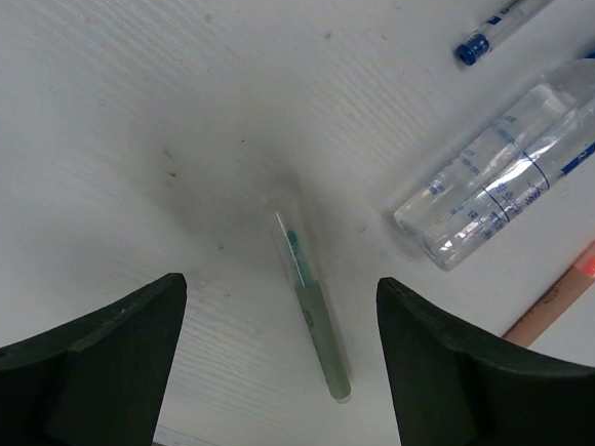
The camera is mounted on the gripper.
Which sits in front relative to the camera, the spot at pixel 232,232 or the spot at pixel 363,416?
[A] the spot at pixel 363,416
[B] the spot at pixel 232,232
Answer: B
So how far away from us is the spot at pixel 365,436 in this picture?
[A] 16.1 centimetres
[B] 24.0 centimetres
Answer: B
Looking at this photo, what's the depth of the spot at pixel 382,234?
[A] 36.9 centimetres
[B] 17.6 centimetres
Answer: B
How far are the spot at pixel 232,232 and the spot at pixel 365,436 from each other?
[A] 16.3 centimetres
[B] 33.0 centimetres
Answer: A
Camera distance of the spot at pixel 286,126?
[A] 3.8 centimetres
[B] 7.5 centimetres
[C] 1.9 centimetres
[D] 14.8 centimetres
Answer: D
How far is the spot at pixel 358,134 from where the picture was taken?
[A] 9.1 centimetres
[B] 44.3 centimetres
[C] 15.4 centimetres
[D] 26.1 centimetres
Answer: C
